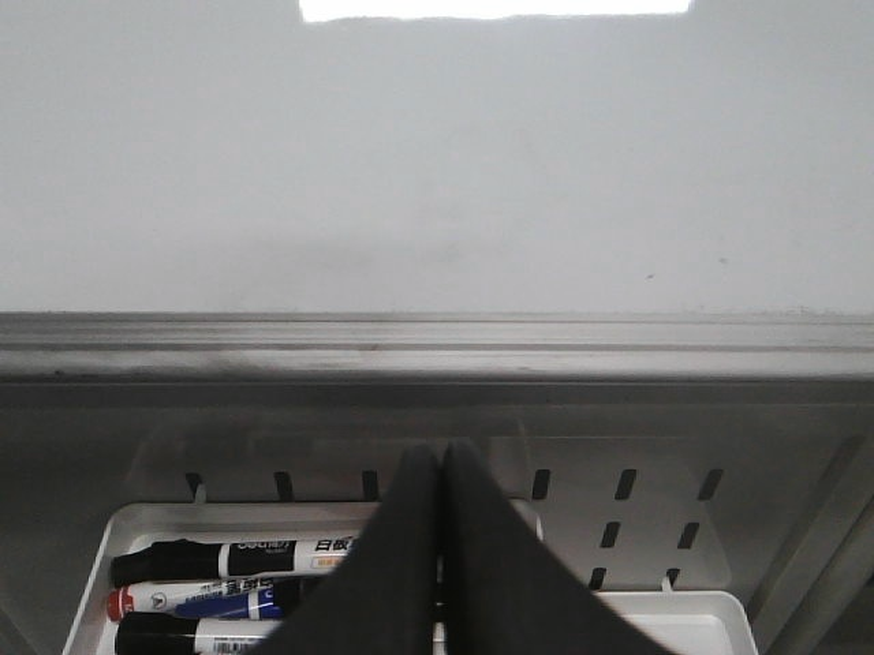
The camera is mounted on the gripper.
sideways offset the black marker at pixel <232, 558> vs gripper
Use millimeters.
Answer:
left 91 mm
How far above or below the gripper's pointing line is the black marker at pixel <232, 558> in the wrist camera image? Use millimeters.
Answer:
down 134 mm
What's the remaining forward stroke to the black marker at pixel <232, 558>? Use millimeters.
Answer:
142 mm
